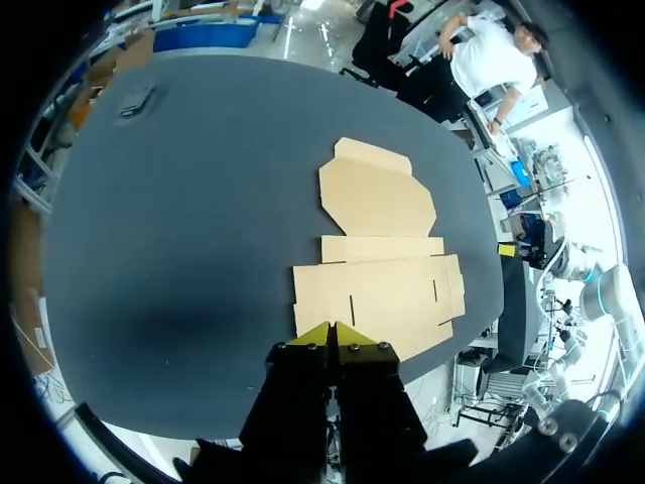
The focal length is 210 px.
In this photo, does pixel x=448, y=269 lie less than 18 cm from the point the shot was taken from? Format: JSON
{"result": false}
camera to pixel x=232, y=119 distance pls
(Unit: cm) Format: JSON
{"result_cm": 26.6}
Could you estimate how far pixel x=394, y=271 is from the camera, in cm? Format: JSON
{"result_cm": 34.2}
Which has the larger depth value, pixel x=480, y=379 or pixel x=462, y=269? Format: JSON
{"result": "pixel x=480, y=379"}
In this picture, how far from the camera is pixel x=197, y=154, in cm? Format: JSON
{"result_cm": 23.4}
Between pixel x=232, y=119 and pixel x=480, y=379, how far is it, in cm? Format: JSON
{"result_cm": 203.4}
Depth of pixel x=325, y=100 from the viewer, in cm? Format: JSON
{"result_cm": 36.0}
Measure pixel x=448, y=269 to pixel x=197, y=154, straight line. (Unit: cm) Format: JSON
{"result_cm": 51.2}
